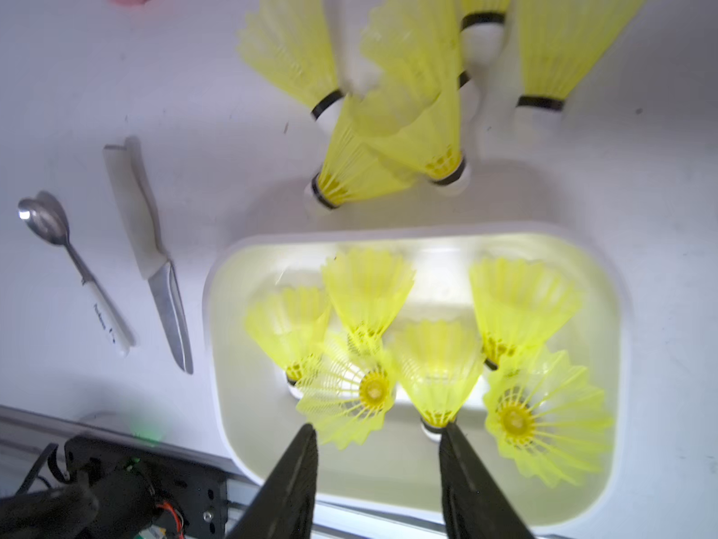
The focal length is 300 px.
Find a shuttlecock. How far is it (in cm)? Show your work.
Location: (549, 420)
Edge pixels: (498, 446), (602, 390)
Span in the image = √((602 - 498)² + (446 - 390)²) = 118 px
True span ≈ 6.8 cm
Distance from the camera = focal length · true span / span in the image = 300 · 6.8 / 118 = 17.3 cm
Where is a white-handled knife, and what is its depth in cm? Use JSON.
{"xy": [154, 264], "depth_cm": 27.3}
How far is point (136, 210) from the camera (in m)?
0.27
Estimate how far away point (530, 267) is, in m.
0.18
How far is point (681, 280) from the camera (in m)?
0.19
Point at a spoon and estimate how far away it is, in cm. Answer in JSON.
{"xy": [43, 218], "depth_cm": 29.0}
